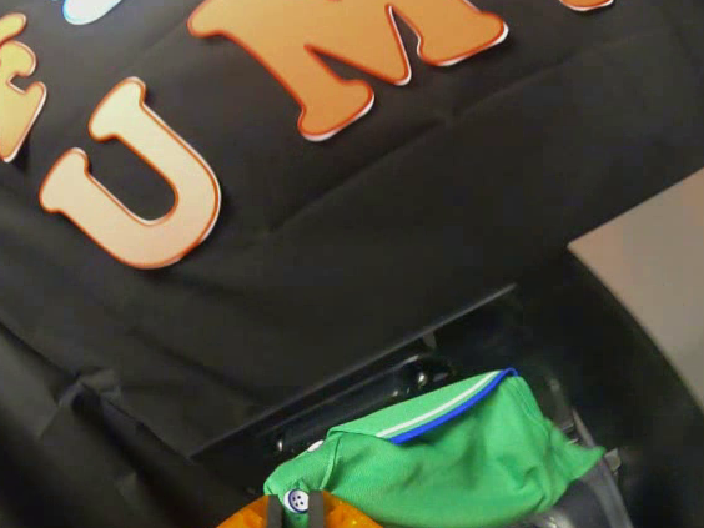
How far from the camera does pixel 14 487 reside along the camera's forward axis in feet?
1.508

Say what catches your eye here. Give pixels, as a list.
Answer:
- white-and-blue striped collar (451, 410)

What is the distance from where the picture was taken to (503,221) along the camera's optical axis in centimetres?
65.8

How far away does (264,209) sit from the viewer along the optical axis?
0.652 metres

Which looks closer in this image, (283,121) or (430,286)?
(283,121)

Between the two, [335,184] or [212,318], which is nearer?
[335,184]

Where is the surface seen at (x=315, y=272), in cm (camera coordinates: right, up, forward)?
(-6.5, -1.7, 71.2)

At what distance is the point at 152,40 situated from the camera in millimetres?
495

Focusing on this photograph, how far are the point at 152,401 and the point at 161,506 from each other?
11.92 inches

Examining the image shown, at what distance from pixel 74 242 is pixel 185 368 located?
1.345 ft

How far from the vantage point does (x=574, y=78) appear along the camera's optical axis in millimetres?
519

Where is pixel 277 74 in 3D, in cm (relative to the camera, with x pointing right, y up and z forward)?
(-9.8, 33.5, 53.8)

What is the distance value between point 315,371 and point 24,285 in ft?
2.356

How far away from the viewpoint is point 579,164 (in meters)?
0.596

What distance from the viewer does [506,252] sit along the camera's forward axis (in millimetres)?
684

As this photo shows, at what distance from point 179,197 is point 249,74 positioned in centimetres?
26.9

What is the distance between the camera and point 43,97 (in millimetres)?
522
